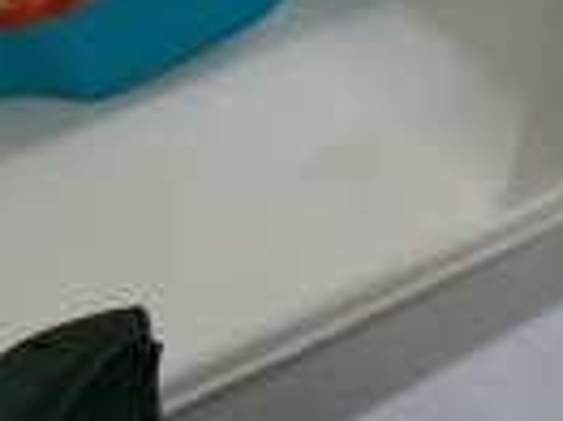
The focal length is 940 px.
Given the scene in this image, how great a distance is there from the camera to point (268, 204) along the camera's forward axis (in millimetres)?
242

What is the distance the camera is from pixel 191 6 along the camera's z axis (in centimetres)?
28.2

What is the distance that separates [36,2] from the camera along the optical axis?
258mm

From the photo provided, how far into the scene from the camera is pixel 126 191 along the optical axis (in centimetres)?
25.2

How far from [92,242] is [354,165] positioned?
67 mm

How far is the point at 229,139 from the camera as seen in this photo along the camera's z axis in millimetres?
263

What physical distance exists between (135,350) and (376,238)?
0.142 metres

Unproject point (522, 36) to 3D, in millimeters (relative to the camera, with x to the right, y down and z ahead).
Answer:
(65, -47, 250)

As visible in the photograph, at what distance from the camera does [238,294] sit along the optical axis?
221 mm

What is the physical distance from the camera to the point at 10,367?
87 millimetres

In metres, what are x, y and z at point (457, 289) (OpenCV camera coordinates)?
(0.041, 0.018, 0.213)

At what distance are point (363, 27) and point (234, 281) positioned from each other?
0.360ft

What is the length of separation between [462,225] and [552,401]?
0.056m

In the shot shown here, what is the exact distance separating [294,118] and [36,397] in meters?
0.192

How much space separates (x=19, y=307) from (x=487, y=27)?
0.142 m

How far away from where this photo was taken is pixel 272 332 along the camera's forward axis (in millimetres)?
174

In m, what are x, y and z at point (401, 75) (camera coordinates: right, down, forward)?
(0.036, -0.040, 0.276)

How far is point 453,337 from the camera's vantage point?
0.666ft
